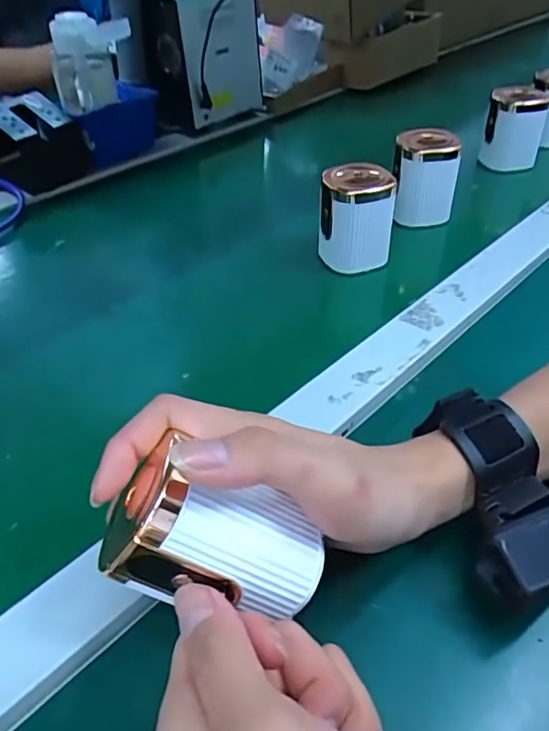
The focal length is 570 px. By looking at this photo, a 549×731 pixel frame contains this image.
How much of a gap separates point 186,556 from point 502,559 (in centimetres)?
13.1

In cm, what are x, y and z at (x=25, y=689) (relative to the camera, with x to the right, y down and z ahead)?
(-10.2, 13.4, 23.4)

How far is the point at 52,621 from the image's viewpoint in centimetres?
25.1

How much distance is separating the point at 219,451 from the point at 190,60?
613 mm

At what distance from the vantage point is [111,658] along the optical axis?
0.806ft

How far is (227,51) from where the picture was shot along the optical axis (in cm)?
70.4

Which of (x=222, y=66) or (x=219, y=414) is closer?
(x=219, y=414)

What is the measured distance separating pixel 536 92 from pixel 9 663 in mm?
657

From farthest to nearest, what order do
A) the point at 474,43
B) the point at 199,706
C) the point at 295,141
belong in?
the point at 474,43
the point at 295,141
the point at 199,706

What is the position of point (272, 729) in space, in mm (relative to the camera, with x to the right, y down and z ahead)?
(-1, 95, 149)

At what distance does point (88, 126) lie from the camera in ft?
1.998

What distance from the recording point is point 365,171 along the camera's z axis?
0.456m

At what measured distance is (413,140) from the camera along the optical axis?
491 millimetres

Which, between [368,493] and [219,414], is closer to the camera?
[368,493]

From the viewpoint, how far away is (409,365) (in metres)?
0.373

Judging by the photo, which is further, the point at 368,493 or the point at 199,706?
the point at 368,493

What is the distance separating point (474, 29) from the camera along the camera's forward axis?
101.2cm

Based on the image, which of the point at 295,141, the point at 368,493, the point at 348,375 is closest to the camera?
the point at 368,493

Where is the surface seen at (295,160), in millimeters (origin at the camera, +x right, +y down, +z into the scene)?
(31, -312, 865)

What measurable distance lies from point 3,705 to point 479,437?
228mm

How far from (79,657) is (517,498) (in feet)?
0.668

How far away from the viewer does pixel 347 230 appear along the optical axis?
1.466 feet

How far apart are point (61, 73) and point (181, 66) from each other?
0.450ft
